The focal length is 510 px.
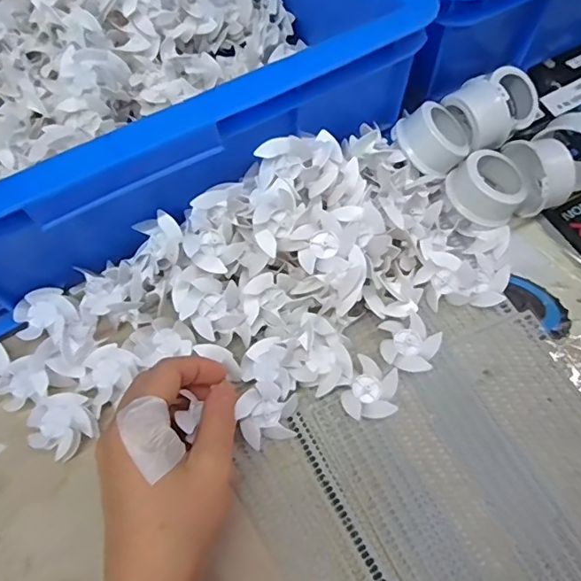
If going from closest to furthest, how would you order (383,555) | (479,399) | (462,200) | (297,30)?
1. (383,555)
2. (479,399)
3. (462,200)
4. (297,30)

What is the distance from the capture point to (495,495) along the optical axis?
0.993 feet

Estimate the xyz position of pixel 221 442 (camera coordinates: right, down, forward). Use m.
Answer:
(-0.036, 0.080, 0.270)

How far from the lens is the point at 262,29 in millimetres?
417

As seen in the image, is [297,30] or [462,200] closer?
[462,200]

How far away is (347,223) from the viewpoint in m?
0.325

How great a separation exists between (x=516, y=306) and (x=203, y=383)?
0.715ft

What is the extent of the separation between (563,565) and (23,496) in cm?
31.8

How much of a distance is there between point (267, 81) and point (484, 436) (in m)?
0.249

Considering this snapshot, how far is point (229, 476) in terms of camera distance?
0.844 feet

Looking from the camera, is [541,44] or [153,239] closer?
[153,239]

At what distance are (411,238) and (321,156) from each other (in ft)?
0.275

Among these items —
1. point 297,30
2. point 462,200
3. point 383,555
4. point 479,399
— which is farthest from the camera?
point 297,30

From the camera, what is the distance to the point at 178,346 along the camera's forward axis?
1.096ft

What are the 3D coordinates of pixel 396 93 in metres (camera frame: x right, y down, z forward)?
(0.077, -0.143, 0.370)

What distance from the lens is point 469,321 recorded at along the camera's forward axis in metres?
0.351

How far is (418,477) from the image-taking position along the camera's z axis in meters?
0.309

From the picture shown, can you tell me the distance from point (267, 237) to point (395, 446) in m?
0.151

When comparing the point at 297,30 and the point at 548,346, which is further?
the point at 297,30

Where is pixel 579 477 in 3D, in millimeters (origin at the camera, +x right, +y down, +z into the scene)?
(172, 111, 306)

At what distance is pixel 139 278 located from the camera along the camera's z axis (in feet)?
1.120

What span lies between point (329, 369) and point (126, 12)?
0.986 ft

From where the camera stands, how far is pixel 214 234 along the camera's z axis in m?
0.330
